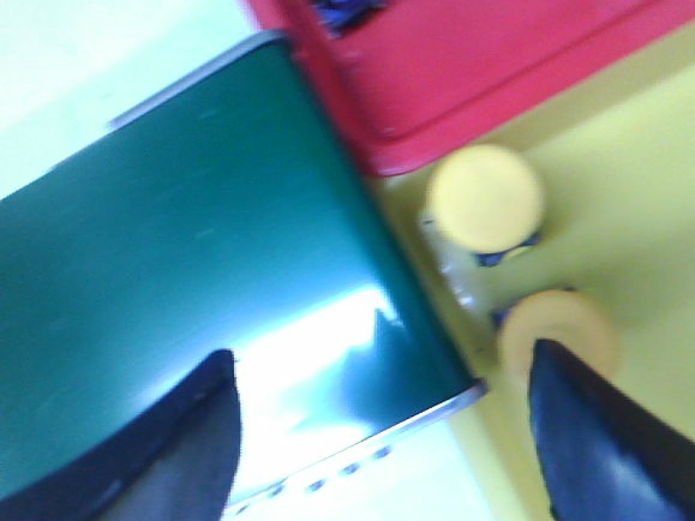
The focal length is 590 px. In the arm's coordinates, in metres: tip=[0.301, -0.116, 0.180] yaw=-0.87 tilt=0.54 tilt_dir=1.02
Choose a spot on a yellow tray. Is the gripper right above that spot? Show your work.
Yellow tray: at (649, 155)
Where the gripper would land: (445, 358)
Error right in the picture ≈ 0.088 m
Error up in the picture ≈ 0.084 m
Picture right, in the arm's axes = (cos(yaw), sin(yaw)) = (cos(-0.87), sin(-0.87)) = (0.645, -0.764)
Picture up, in the arm's axes = (-sin(yaw), cos(yaw)) = (0.764, 0.645)
Move = error right * picture right + error up * picture up = 0.088 * (0.645, -0.764) + 0.084 * (0.764, 0.645) = (0.121, -0.013) m
Target = tip + move = (0.301, -0.116) + (0.121, -0.013) = (0.422, -0.129) m
Length of the move = sqrt(0.121^2 + (-0.013)^2) = 0.122 m
Lined up (within 0.02 m)? 0.122 >= 0.02, so no
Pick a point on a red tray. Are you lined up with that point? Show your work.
Red tray: at (478, 37)
Where the gripper would land: (445, 358)
Error right in the picture ≈ 0.015 m
Error up in the picture ≈ 0.145 m
Picture right, in the arm's axes = (cos(yaw), sin(yaw)) = (cos(-0.87), sin(-0.87)) = (0.645, -0.764)
Picture up, in the arm's axes = (-sin(yaw), cos(yaw)) = (0.764, 0.645)
Move = error right * picture right + error up * picture up = 0.015 * (0.645, -0.764) + 0.145 * (0.764, 0.645) = (0.120, 0.082) m
Target = tip + move = (0.301, -0.116) + (0.120, 0.082) = (0.421, -0.034) m
Length of the move = sqrt(0.120^2 + 0.082^2) = 0.145 m
Lined up (within 0.02 m)? 0.145 >= 0.02, so no
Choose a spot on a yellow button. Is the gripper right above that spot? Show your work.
Yellow button: at (484, 191)
Where the gripper would land: (445, 358)
Error right in the picture ≈ 0.016 m
Error up in the picture ≈ 0.057 m
Picture right, in the arm's axes = (cos(yaw), sin(yaw)) = (cos(-0.87), sin(-0.87)) = (0.645, -0.764)
Picture up, in the arm's axes = (-sin(yaw), cos(yaw)) = (0.764, 0.645)
Move = error right * picture right + error up * picture up = 0.016 * (0.645, -0.764) + 0.057 * (0.764, 0.645) = (0.054, 0.025) m
Target = tip + move = (0.301, -0.116) + (0.054, 0.025) = (0.355, -0.091) m
Length of the move = sqrt(0.054^2 + 0.025^2) = 0.060 m
Lined up (within 0.02 m)? 0.060 >= 0.02, so no
